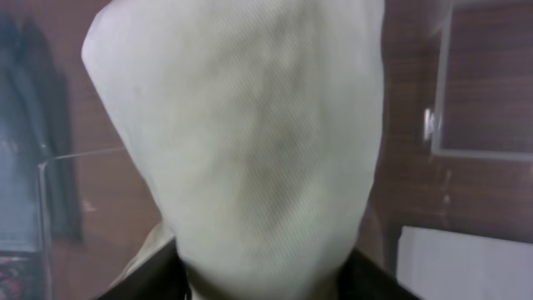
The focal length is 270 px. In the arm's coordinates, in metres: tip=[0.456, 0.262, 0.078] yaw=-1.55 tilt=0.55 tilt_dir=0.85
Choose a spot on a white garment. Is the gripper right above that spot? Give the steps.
White garment: pixel (237, 80)
Where the gripper would land: (263, 248)
Error right in the image: about 0.005 m, after correcting for the viewing angle (in raw pixels, the point is left of the landing spot)
Error up in the image: about 0.053 m
Image right, in the arm's axes = (cos(yaw), sin(yaw)) = (cos(-1.55), sin(-1.55)) = (0.021, -1.000)
Image up, in the arm's axes = (-sin(yaw), cos(yaw)) = (1.000, 0.021)
Move = error right * image right + error up * image up = 0.005 * (0.021, -1.000) + 0.053 * (1.000, 0.021) = (0.053, -0.004) m
Goal = tip + move = (0.456, 0.262) + (0.053, -0.004) = (0.509, 0.258) m
Distance to move = sqrt(0.053^2 + (-0.004)^2) = 0.053 m
Lined up (within 0.02 m)? 0.053 >= 0.02, so no
